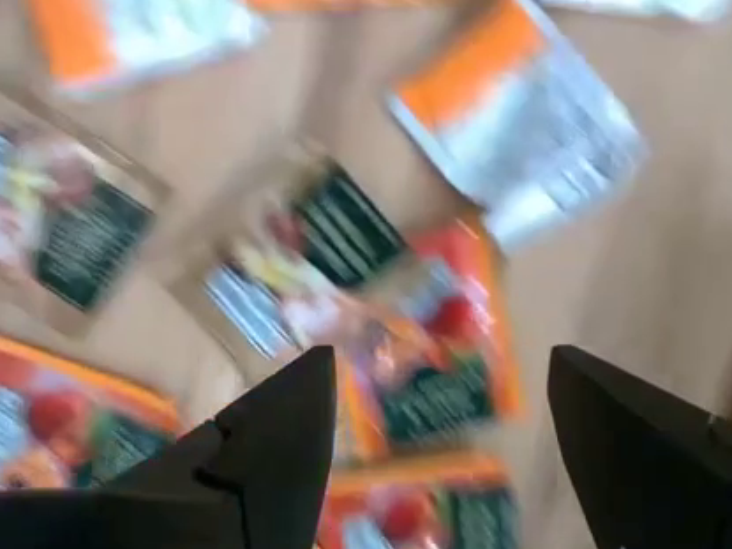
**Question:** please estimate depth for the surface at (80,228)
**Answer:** 20.7 cm.

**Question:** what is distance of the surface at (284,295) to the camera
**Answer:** 21.2 cm.

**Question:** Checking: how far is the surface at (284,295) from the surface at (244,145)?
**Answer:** 5.5 cm.

